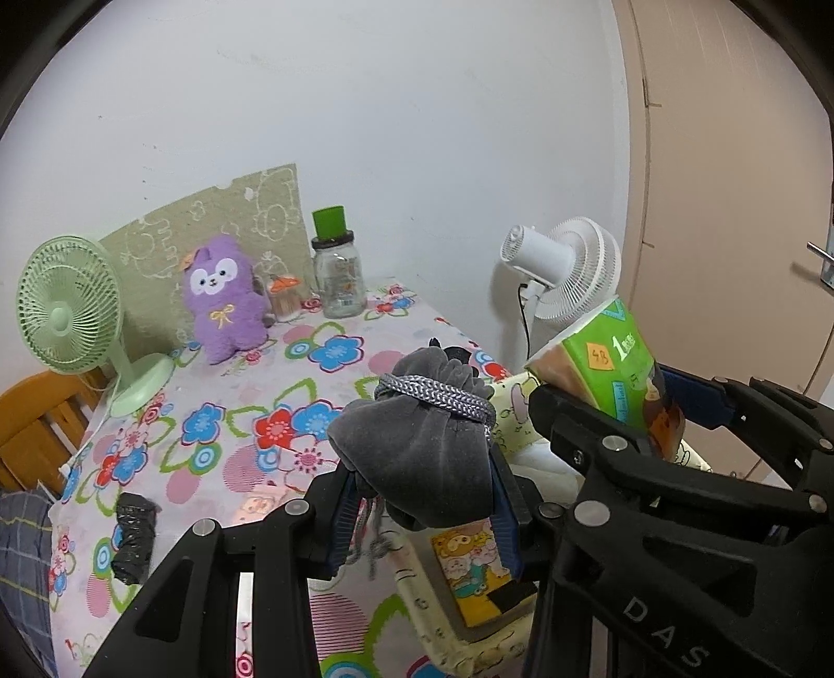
Suppose the robot's fingers can barely span the grey drawstring pouch located at <415, 446>. Would they span the purple plush toy located at <227, 309>?
A) no
B) yes

A

If the centre marker had to be moved to sit on the purple plush toy located at <227, 309>, should the marker go right or left?
A) right
B) left

B

Which sideways nudge to the grey drawstring pouch located at <415, 446> is the risky one with the purple plush toy located at <227, 309> nearby, left or right from the camera's view?
A) left
B) right

A

If a scanner read this picture from top to bottom, which of the purple plush toy located at <227, 309> or the grey drawstring pouch located at <415, 446> would get scanned first?
A) the purple plush toy
B) the grey drawstring pouch

A

